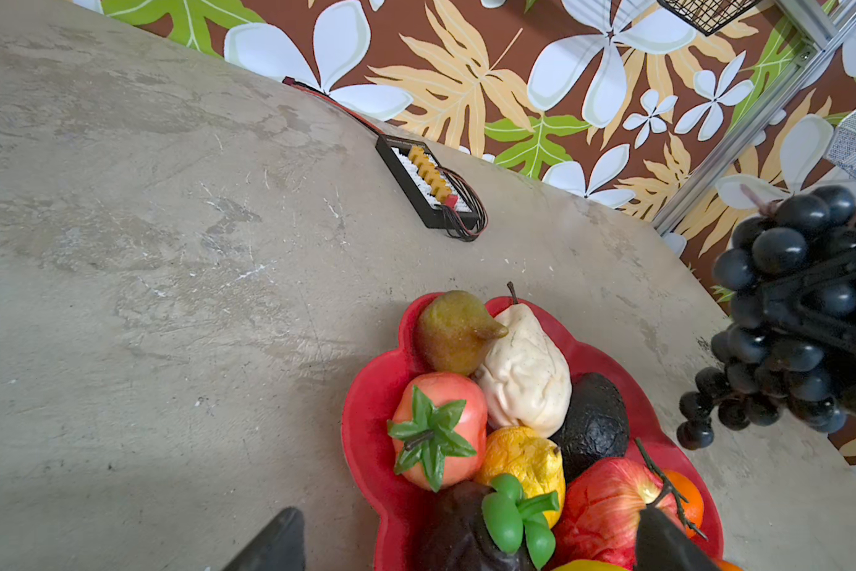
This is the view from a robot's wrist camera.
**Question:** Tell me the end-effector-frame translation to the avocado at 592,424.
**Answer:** The gripper should go 85mm to the right, 110mm down and 154mm forward.

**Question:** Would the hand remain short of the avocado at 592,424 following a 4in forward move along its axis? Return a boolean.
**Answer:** true

